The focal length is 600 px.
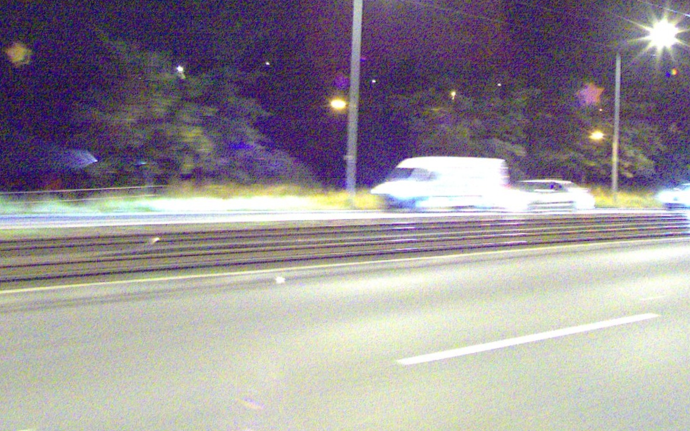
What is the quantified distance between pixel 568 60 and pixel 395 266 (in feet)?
165

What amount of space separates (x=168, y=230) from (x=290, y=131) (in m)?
38.0

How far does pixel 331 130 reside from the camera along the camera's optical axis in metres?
50.4

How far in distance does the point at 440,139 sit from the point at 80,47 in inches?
1425

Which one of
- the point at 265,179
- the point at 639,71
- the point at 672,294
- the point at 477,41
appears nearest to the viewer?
the point at 672,294

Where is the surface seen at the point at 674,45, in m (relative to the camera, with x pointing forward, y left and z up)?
(62.40, -34.24, 16.98)

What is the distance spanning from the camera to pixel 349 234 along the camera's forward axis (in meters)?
12.1

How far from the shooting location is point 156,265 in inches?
306

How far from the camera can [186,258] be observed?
8.03 metres

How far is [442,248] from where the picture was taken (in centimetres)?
1030

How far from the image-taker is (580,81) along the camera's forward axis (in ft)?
183

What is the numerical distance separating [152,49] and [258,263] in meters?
25.0

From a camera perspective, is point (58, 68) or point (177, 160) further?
point (58, 68)

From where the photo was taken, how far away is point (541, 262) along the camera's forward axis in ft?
29.4

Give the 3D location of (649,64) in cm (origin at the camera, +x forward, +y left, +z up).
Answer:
(6388, -3237, 1547)

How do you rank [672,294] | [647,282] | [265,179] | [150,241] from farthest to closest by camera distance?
1. [265,179]
2. [150,241]
3. [647,282]
4. [672,294]

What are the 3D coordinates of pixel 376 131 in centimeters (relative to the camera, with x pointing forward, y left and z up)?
(6231, -328, 851)

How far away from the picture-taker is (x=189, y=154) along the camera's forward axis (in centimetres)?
3163

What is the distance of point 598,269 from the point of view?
860 centimetres

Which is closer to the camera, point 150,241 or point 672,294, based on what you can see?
point 672,294

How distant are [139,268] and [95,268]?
0.54 m

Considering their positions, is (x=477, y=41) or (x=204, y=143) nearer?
(x=204, y=143)

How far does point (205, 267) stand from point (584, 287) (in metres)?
4.67
